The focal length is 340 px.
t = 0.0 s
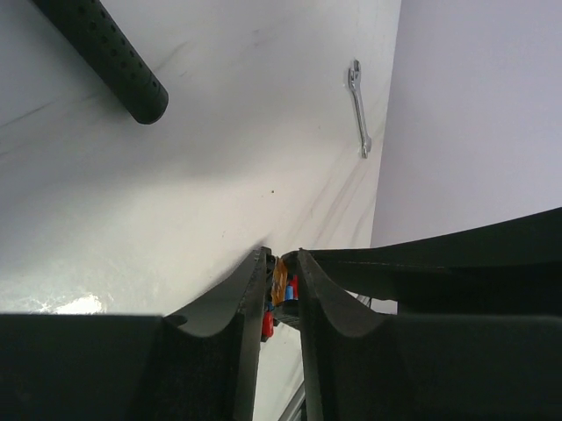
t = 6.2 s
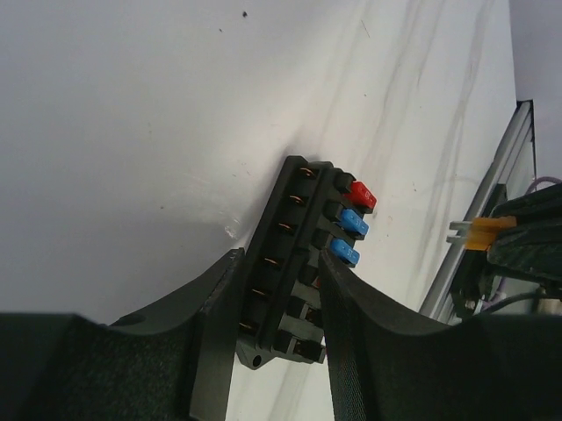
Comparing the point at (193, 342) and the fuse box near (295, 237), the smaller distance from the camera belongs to the point at (193, 342).
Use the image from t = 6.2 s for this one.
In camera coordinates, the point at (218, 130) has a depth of 5.8 inches.
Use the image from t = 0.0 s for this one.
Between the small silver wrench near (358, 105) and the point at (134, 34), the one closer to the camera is the point at (134, 34).
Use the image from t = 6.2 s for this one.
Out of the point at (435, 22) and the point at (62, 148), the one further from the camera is the point at (435, 22).
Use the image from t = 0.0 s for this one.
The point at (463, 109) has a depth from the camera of 25.4 inches.
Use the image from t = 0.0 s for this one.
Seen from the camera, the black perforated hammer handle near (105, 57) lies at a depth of 4.9 inches.
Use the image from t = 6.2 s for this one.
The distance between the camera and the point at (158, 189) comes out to 5.2 inches.
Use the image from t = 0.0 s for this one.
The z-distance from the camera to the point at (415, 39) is 25.7 inches.
